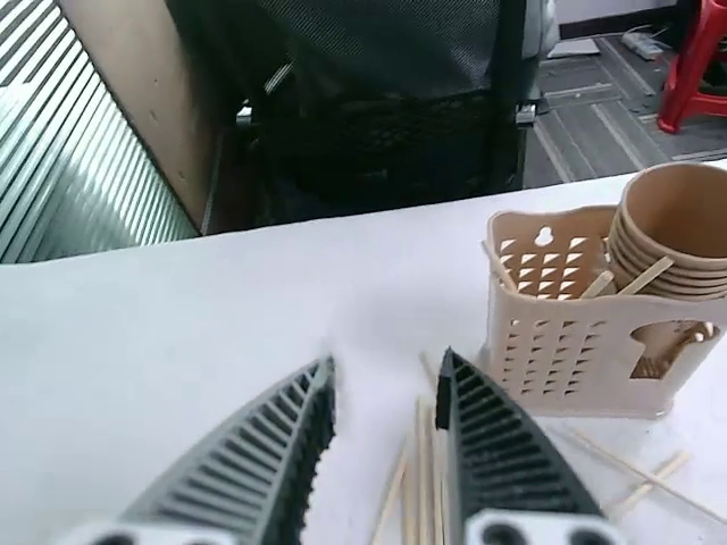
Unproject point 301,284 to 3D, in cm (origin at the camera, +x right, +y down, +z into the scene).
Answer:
(-6.5, 1.4, 52.3)

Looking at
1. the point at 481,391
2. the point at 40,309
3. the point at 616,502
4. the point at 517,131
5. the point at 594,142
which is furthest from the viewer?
the point at 594,142

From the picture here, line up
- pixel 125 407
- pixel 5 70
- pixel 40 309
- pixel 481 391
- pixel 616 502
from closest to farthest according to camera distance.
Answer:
pixel 481 391 < pixel 616 502 < pixel 125 407 < pixel 40 309 < pixel 5 70

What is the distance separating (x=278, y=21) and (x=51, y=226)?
443 mm

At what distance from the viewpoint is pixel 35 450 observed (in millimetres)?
453

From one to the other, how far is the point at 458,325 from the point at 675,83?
63.87 inches

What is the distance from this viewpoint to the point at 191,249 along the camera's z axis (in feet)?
1.923

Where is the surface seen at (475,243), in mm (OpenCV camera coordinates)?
(111, -27, 517)

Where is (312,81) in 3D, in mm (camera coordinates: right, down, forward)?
(-81, -295, 799)

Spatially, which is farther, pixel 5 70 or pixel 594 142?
pixel 594 142

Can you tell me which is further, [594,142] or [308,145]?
[594,142]

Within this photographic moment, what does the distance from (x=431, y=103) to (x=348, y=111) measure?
0.439 feet

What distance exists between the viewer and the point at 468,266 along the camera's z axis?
500 millimetres

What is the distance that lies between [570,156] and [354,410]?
1507 mm

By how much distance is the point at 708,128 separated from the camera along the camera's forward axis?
5.474 feet

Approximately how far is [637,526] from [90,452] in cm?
42.8

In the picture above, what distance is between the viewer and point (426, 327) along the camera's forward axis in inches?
18.19

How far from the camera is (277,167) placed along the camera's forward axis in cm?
92.5

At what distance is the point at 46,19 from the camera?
75.3 cm

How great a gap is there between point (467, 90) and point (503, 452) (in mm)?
771

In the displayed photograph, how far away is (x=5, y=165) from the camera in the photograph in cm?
68.8

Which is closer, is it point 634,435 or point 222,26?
point 634,435

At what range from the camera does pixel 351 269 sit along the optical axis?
1.719ft
